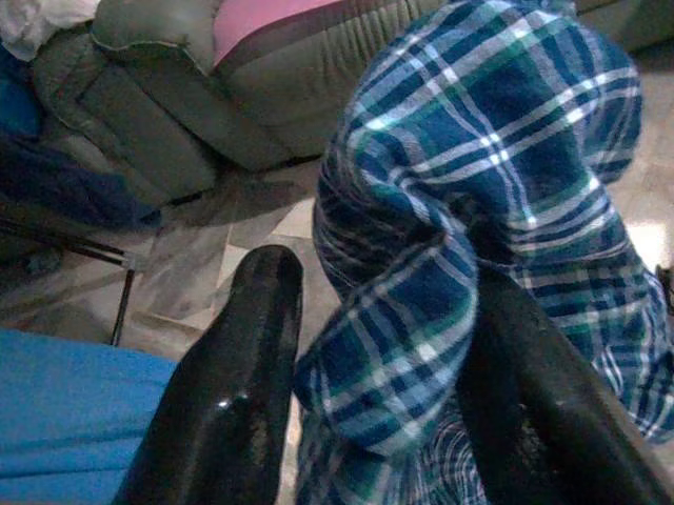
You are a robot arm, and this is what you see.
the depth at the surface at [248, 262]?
It's about 0.091 metres away.

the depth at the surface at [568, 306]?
It's about 0.098 metres away.

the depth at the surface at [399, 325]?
It's about 0.064 metres away.

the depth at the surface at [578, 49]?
It's about 0.074 metres away.

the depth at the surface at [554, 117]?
It's about 0.073 metres away.

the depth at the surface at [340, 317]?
It's about 0.074 metres away.

